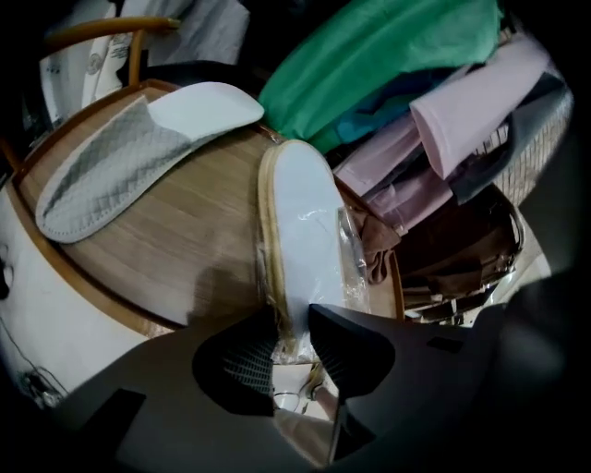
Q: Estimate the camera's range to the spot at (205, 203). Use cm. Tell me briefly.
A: 11.4 centimeters.
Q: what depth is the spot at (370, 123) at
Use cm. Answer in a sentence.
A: That's 18.8 centimeters.
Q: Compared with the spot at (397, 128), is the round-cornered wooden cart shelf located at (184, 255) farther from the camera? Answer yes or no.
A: No
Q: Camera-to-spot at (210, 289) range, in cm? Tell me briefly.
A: Approximately 9.4 centimeters.
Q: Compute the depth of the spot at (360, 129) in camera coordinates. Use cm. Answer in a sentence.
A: It's roughly 20.4 centimeters from the lens.
